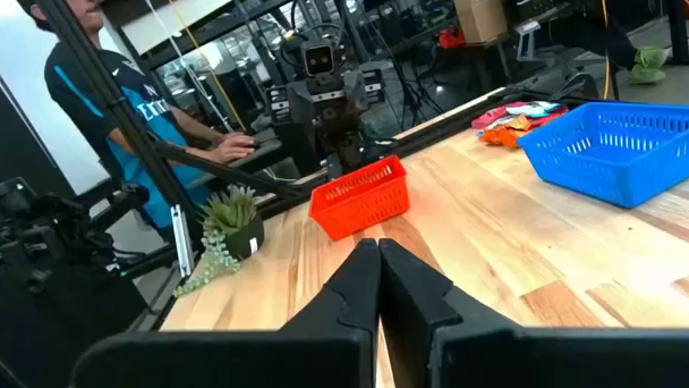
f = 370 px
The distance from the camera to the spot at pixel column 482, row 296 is 33.3 cm.
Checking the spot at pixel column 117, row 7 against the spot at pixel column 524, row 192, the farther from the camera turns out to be the spot at pixel column 117, row 7.
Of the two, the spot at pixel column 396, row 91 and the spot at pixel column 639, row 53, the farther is the spot at pixel column 396, row 91.
